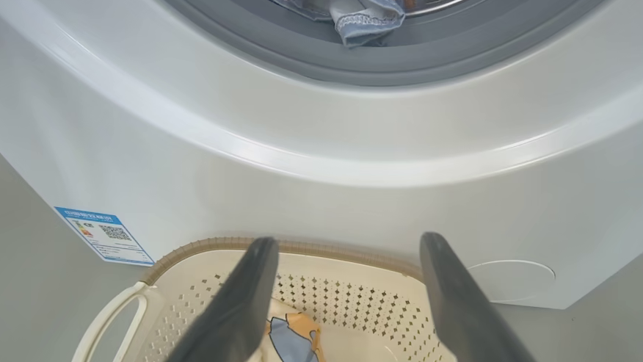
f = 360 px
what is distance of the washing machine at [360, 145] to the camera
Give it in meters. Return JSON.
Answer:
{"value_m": 0.269}
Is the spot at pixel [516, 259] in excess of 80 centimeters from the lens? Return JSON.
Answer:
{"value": false}
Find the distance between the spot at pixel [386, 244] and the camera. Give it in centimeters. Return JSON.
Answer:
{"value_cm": 34.4}
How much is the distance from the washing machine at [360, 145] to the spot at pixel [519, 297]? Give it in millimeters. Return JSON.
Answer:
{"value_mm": 286}
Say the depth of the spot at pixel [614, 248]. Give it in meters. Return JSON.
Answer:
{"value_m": 0.296}
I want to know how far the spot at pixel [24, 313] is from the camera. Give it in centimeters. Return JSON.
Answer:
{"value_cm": 45.2}
